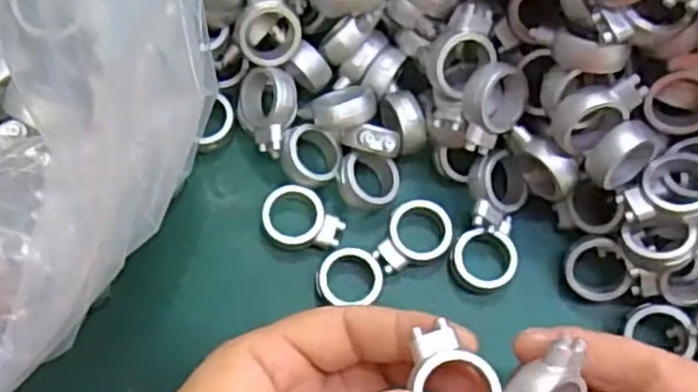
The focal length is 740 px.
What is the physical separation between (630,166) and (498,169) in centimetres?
5.3

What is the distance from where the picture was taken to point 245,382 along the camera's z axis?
22.6cm

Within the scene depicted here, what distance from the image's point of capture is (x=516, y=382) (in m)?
0.216

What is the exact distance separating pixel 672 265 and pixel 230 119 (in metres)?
0.184

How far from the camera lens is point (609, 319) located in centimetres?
31.0

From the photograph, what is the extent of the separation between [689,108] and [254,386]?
0.641 ft

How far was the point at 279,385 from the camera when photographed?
23.2cm

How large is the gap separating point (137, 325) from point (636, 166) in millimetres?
205

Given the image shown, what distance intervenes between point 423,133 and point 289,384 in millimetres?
126

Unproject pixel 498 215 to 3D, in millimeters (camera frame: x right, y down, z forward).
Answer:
(60, 8, 304)

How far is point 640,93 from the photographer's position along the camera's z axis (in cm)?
27.7

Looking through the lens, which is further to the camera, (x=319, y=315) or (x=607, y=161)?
(x=607, y=161)

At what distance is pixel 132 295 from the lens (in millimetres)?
302

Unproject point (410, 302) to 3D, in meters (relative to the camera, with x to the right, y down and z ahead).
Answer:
(0.025, 0.045, 0.310)

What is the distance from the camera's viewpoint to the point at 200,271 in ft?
1.009

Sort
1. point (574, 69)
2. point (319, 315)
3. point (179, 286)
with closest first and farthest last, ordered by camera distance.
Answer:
1. point (319, 315)
2. point (574, 69)
3. point (179, 286)

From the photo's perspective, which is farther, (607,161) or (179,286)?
(179,286)

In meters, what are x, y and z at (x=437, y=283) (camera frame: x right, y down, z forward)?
(0.036, 0.037, 0.312)

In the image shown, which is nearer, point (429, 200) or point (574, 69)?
point (574, 69)

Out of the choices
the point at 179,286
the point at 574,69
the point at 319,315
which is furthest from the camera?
the point at 179,286

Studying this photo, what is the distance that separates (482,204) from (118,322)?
156 mm

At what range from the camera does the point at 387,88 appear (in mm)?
315

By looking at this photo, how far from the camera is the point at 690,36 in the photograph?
0.897 ft
